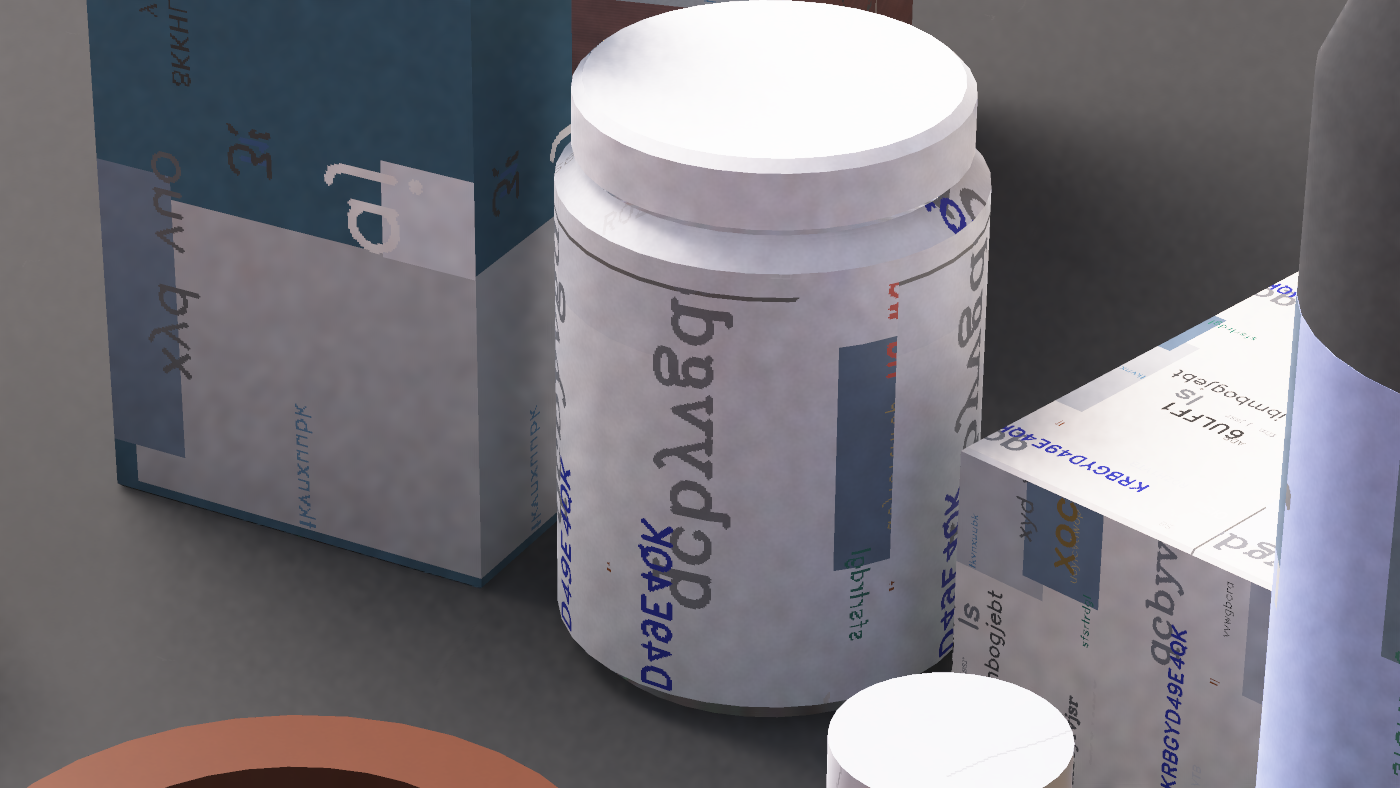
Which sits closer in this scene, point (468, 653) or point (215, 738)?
point (215, 738)

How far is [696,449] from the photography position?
78.3 cm

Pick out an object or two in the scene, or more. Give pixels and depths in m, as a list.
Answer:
- jar (766, 351): 0.771 m

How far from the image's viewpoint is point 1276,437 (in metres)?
0.780

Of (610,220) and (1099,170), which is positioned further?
(1099,170)

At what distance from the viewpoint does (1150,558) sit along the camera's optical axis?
0.752 meters

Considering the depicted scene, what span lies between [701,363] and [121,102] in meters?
0.142

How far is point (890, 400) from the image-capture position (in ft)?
2.567

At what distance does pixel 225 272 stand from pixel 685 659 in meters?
0.125

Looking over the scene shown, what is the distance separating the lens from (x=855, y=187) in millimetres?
762

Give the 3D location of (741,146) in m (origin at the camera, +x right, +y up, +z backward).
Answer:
(0.007, 0.043, -0.763)

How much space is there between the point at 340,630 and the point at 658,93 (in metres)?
0.131

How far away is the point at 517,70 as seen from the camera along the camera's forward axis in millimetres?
817

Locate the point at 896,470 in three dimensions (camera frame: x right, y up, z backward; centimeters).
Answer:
(3.6, -1.4, -79.0)

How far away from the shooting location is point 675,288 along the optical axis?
770mm

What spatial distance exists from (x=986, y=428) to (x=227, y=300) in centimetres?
16.7

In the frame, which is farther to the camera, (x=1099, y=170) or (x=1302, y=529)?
(x=1099, y=170)

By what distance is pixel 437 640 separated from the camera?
2.748 feet
